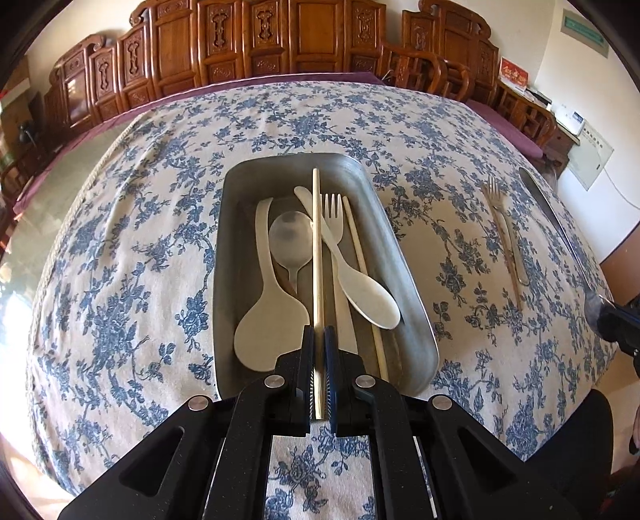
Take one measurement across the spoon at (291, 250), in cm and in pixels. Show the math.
Physical size ≈ 6.8 cm
Edge pixels: (291, 210), (291, 289)
Size in pixels = 289 − 210 = 79 px
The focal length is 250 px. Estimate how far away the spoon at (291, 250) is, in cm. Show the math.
Depth = focal length × physical size ÷ size in pixels = 250 × 6.8 ÷ 79 = 21.5 cm
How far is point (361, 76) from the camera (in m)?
0.884
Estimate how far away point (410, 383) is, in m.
0.147
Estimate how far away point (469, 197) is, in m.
0.282
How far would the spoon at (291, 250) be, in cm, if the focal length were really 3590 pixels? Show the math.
Depth = focal length × physical size ÷ size in pixels = 3590 × 6.8 ÷ 79 = 309.0 cm
